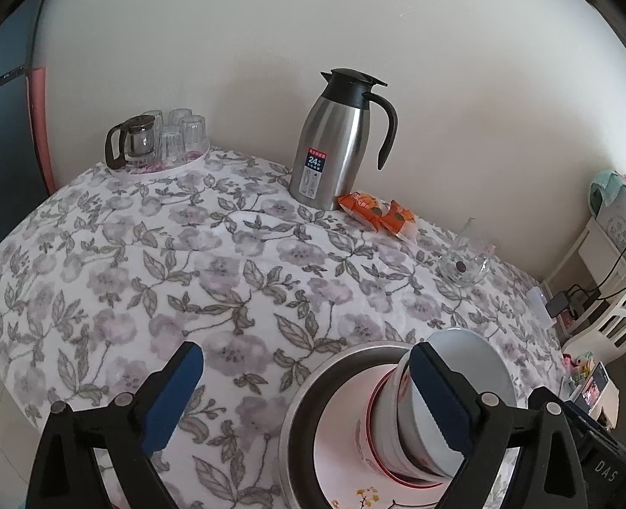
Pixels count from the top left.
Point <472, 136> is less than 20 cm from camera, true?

no

